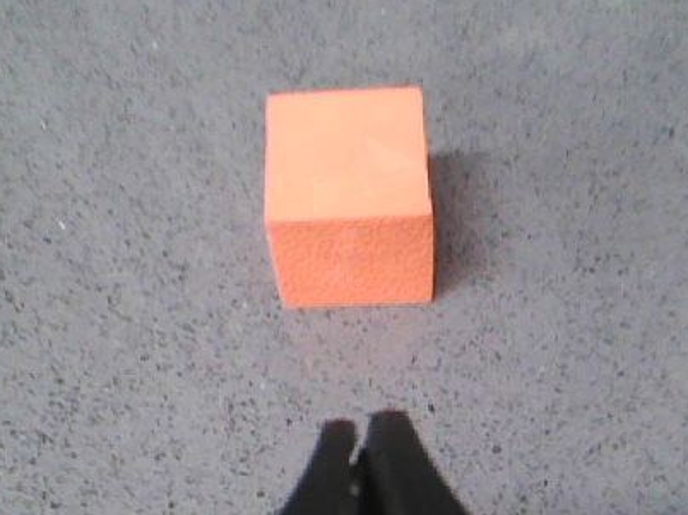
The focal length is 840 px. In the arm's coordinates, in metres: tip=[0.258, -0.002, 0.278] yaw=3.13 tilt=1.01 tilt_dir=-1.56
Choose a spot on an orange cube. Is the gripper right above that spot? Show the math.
Orange cube: pixel (346, 151)
Going straight down, the gripper lands: below the image
Error right in the image ≈ -0.015 m
Error up in the image ≈ 0.169 m
Image right, in the arm's axes = (cos(yaw), sin(yaw)) = (cos(3.13), sin(3.13)) = (-1.000, 0.012)
Image up, in the arm's axes = (-sin(yaw), cos(yaw)) = (-0.012, -1.000)
Move = error right × image right + error up × image up = -0.015 × (-1.000, 0.012) + 0.169 × (-0.012, -1.000) = (0.013, -0.169) m
Goal = tip + move = (0.258, -0.002) + (0.013, -0.169) = (0.271, -0.171) m
Distance to move = √(0.013² + (-0.169)²) = 0.169 m
Lined up (within 0.02 m)? 0.169 ≥ 0.02, so no
